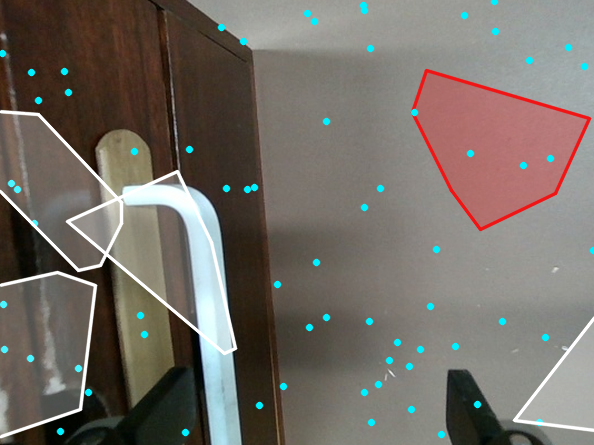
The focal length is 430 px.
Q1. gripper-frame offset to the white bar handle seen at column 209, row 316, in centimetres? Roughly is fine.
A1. Left: 4 centimetres, then up: 3 centimetres, then back: 1 centimetre

